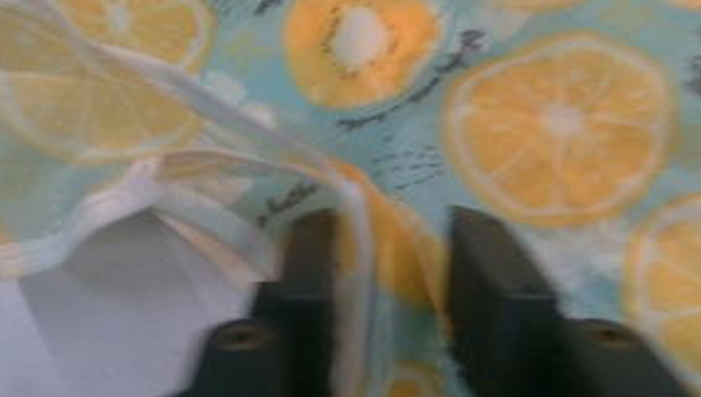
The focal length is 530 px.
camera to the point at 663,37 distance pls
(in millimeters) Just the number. 136
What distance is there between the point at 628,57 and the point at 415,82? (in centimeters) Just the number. 5.3
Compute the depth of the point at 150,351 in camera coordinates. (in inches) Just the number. 4.2
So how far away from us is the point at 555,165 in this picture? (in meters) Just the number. 0.126
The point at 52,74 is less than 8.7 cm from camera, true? No.
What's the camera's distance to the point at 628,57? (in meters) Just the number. 0.134
